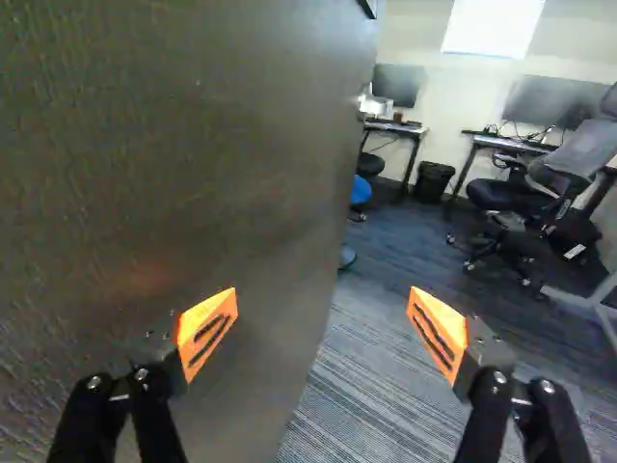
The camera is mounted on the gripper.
> distance the office chair at (525, 193) and the black bin at (432, 182)
(Unit: cm) A rough figure will do.
111 cm.
> Check if the surface at (308, 446) is closer to camera than the office chair at (525, 193). Answer yes or no.
Yes.
> How far is the black bin at (432, 182) from me, looking through this camera? (Unit: cm) A rough figure will do.
258 cm.
> What distance separates the surface at (407, 109) from the surface at (313, 379)? (Unit: cm) A rough figure will do.
282 cm.
> Kindly provide the distance between the surface at (451, 374) and the surface at (501, 193). (Unit: cm) A rough figure will do.
184 cm.
